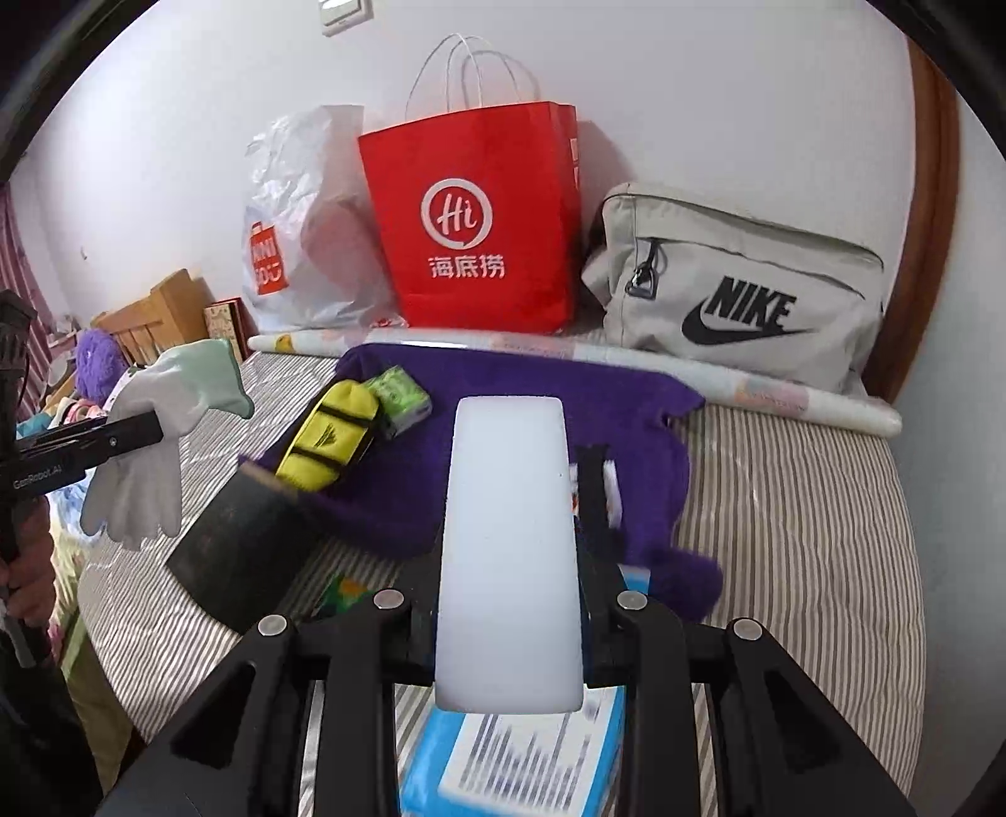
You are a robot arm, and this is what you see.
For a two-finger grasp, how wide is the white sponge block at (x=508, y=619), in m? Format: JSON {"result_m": 0.030}
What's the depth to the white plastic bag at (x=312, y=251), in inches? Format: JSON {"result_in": 15.6}
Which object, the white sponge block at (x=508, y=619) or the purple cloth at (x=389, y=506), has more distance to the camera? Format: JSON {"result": "purple cloth"}
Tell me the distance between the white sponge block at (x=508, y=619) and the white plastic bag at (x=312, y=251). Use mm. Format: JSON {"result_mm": 480}
